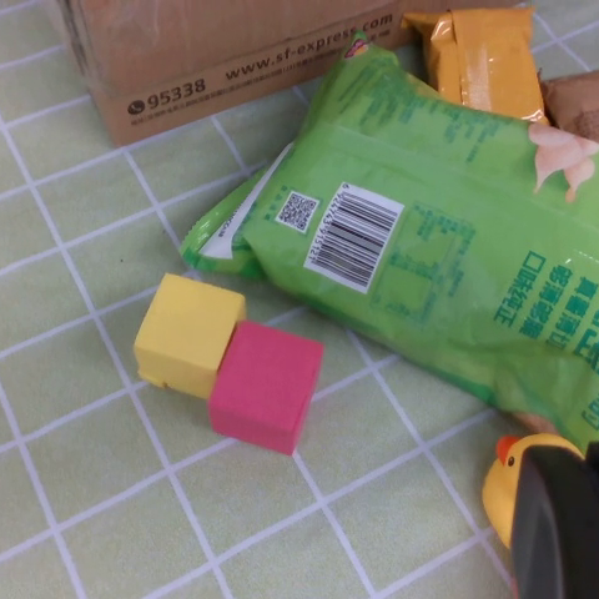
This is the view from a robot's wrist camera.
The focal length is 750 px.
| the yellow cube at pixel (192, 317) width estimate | 3.6 cm |
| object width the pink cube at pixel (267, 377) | 3.8 cm |
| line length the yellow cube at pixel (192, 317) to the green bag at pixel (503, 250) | 12.6 cm |
